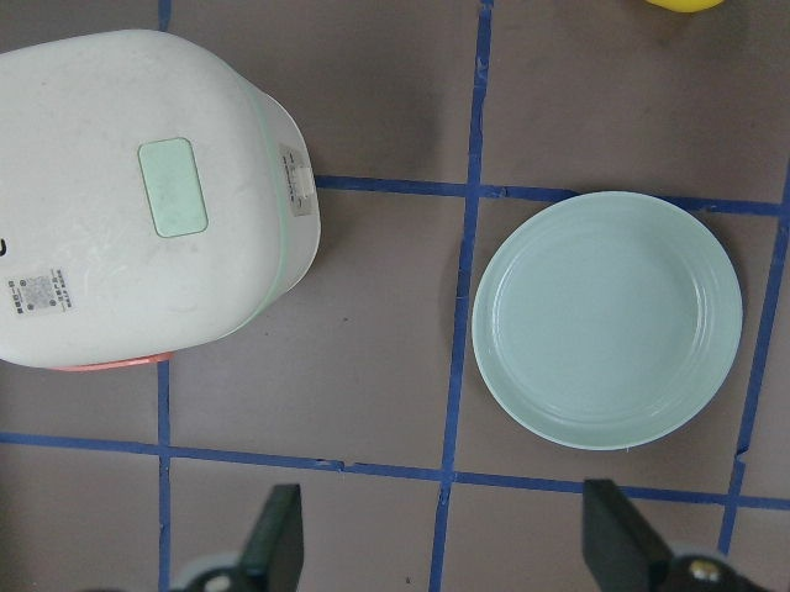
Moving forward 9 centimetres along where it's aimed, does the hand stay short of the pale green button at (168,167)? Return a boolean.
true
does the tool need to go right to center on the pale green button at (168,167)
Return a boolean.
false
